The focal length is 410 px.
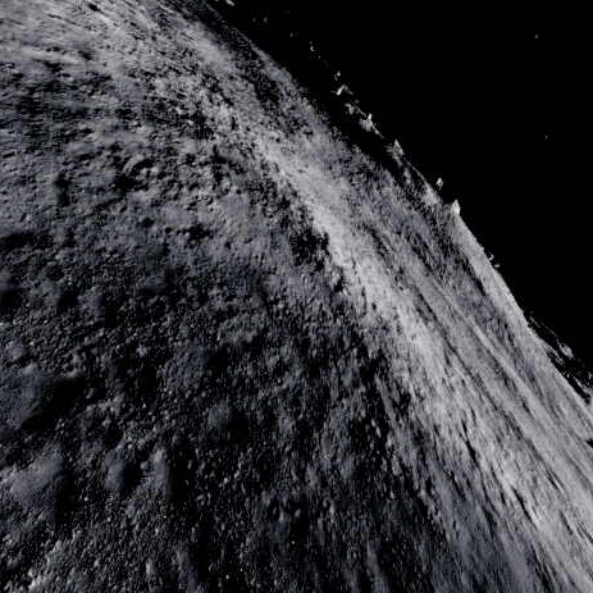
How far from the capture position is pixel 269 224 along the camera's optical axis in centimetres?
2016

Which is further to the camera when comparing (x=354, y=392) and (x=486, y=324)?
(x=486, y=324)

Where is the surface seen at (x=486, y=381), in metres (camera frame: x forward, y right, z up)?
(36.79, 15.97, -6.99)

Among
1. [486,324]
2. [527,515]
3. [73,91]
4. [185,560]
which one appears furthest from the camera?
[486,324]

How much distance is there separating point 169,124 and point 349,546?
18.4 m

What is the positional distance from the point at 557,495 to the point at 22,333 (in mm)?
30086

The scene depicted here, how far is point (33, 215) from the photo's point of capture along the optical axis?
390 inches

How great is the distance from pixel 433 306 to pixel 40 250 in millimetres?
39042

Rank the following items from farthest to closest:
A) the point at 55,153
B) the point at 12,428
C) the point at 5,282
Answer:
the point at 55,153 > the point at 5,282 > the point at 12,428

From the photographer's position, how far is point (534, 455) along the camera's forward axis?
29950 mm

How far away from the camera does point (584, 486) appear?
37960mm

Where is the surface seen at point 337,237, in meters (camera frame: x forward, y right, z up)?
(30.03, 2.91, 4.43)

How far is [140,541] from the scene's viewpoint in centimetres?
723

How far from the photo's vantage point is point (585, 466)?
47.2m

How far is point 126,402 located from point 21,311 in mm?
2887

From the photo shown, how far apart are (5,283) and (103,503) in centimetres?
492

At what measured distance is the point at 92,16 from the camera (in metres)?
21.0

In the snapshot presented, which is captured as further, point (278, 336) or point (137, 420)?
point (278, 336)

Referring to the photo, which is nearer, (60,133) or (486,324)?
(60,133)

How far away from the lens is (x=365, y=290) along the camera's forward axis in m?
25.1

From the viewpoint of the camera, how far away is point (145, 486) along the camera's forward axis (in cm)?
785

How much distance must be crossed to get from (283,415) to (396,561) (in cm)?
438

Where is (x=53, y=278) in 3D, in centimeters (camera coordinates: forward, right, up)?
(921, -571, 44)
